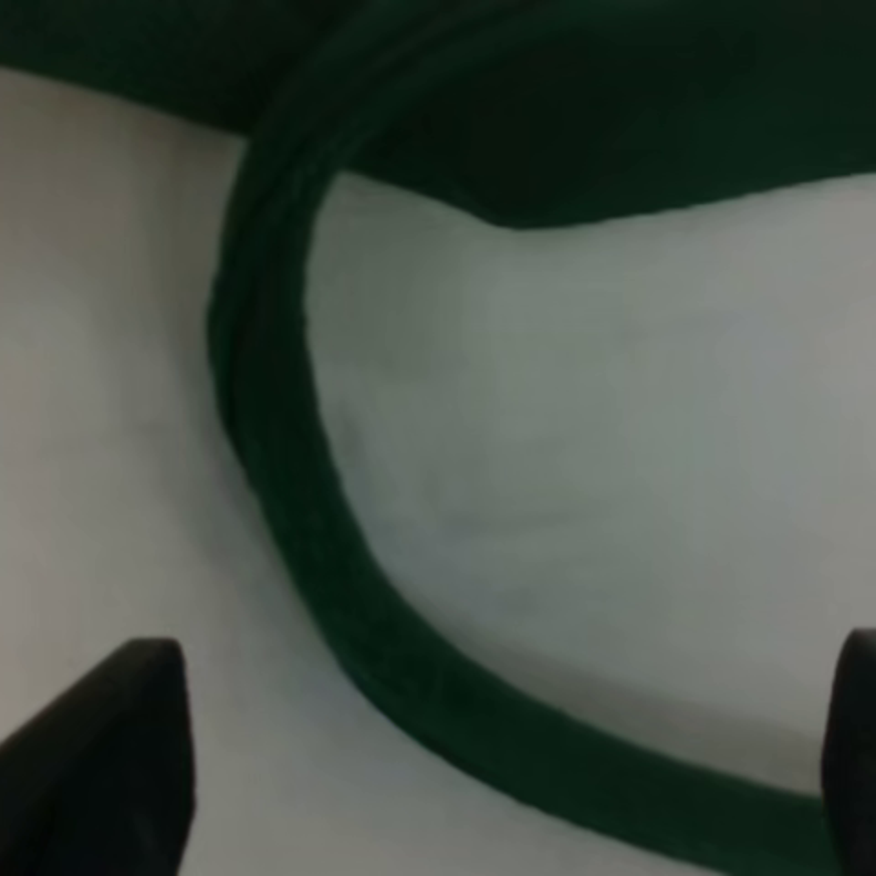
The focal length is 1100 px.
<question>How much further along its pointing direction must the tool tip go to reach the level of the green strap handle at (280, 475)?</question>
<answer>0.059 m.</answer>
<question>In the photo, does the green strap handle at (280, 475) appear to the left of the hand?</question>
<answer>Yes.</answer>
